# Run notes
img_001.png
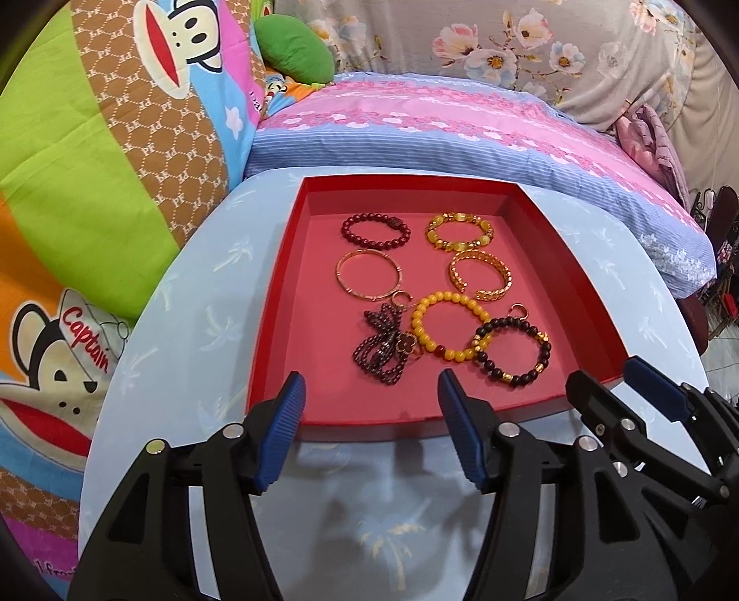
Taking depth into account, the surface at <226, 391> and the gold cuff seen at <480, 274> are twenty-three centimetres apart.
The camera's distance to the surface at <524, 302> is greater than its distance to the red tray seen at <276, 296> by four centimetres.
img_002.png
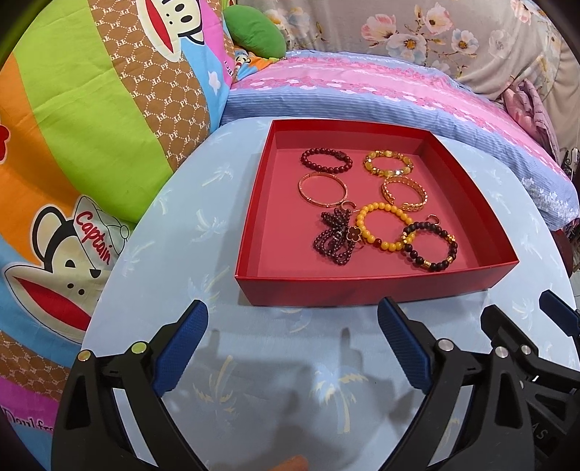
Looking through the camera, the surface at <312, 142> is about thirty centimetres away.
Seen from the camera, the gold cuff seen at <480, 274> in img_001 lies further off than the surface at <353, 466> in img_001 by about ten centimetres.
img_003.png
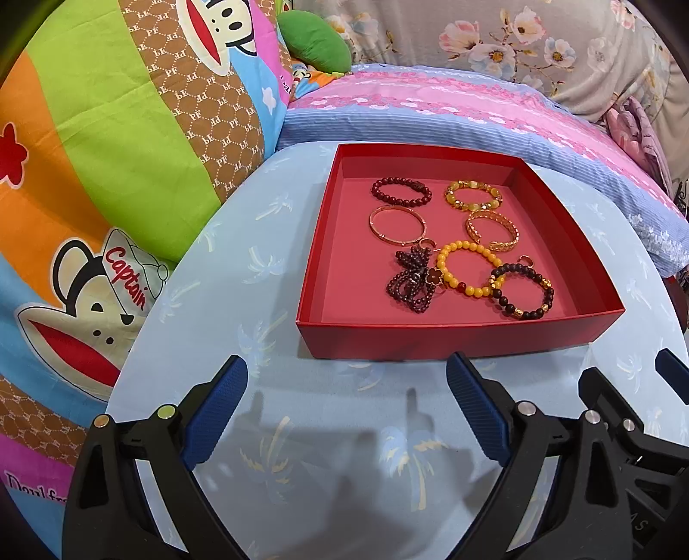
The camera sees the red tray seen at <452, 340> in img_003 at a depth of fourteen centimetres.
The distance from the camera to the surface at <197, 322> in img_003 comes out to twenty centimetres.
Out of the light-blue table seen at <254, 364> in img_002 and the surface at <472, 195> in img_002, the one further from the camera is the surface at <472, 195> in img_002.
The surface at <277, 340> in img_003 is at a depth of nineteen centimetres.
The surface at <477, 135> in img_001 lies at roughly forty-three centimetres from the camera.
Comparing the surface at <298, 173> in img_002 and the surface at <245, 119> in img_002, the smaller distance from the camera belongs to the surface at <298, 173> in img_002.
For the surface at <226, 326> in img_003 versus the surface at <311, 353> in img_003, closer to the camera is the surface at <311, 353> in img_003.
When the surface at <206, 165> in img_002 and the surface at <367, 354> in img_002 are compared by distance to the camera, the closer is the surface at <367, 354> in img_002.
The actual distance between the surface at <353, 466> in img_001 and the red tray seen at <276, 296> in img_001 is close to twelve centimetres.
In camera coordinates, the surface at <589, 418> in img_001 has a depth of nine centimetres.
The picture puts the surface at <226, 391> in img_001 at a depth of eighteen centimetres.
